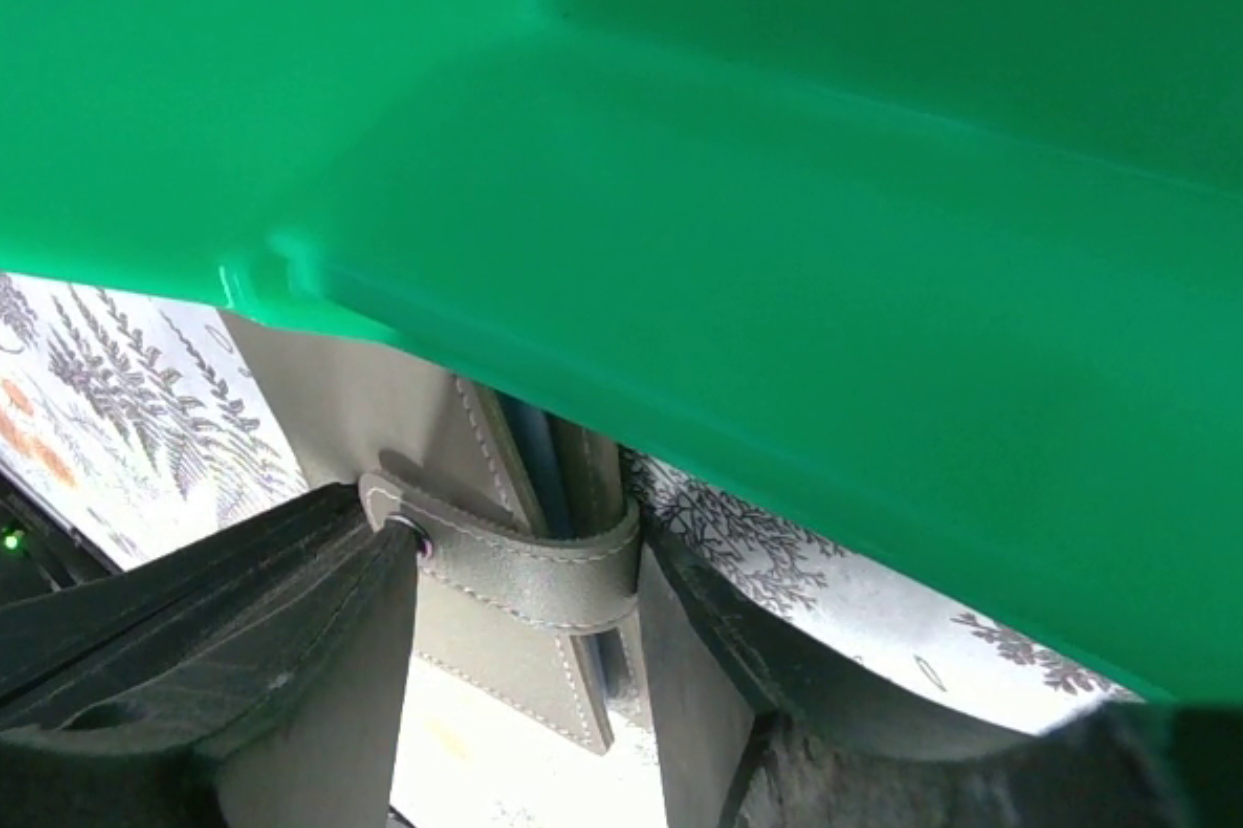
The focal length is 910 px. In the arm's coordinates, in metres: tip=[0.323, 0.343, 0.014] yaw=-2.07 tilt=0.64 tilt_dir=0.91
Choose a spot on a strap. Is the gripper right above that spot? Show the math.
Strap: pixel (558, 585)
Going straight down, the gripper lands at: (527, 541)
Error right in the image ≈ 0.009 m
Error up in the image ≈ 0.002 m
Image right, in the arm's axes = (cos(yaw), sin(yaw)) = (cos(-2.07), sin(-2.07)) = (-0.479, -0.878)
Image up, in the arm's axes = (-sin(yaw), cos(yaw)) = (0.878, -0.479)
Move = error right · image right + error up · image up = 0.009 · (-0.479, -0.878) + 0.002 · (0.878, -0.479) = (-0.003, -0.009) m
New position = tip + move = (0.323, 0.343) + (-0.003, -0.009) = (0.320, 0.334) m
Distance to move = √((-0.003)² + (-0.009)²) = 0.009 m
Lined up (within 0.02 m)? 0.009 < 0.02, so yes
